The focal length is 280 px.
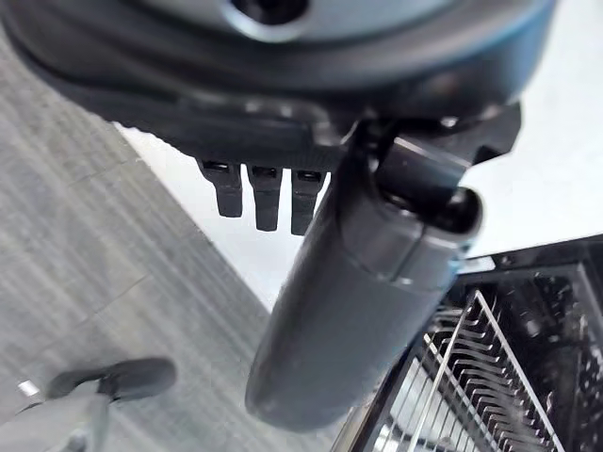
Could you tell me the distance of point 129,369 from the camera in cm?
54.2

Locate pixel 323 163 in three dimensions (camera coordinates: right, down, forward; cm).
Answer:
(0.2, -1.9, 7.3)

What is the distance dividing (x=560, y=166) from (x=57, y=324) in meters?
0.717

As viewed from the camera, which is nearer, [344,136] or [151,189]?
[344,136]

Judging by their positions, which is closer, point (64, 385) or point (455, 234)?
point (455, 234)

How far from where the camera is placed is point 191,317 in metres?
0.622

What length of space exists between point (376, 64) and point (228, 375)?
2.331 ft

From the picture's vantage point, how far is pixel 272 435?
2.198ft

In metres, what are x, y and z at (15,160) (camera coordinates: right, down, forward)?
(-0.537, -0.141, 0.510)

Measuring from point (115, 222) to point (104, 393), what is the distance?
1.027 feet

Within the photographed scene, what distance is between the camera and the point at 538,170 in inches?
8.24

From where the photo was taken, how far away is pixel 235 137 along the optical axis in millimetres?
66

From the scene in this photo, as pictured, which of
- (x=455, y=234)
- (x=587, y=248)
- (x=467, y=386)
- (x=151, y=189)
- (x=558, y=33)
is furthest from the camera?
(x=151, y=189)

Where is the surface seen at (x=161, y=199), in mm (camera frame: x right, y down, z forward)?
(-338, -88, 637)

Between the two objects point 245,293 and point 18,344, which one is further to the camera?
point 245,293

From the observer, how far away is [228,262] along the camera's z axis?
69.7cm

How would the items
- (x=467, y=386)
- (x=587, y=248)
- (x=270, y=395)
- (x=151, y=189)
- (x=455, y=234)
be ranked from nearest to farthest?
(x=455, y=234) < (x=270, y=395) < (x=587, y=248) < (x=467, y=386) < (x=151, y=189)

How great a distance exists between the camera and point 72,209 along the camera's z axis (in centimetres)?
54.4

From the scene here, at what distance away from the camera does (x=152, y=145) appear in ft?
1.905

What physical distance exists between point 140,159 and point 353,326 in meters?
0.710

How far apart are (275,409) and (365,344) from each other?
4.3 centimetres

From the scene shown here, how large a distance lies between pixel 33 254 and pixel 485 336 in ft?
2.379

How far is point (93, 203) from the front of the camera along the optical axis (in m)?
0.565
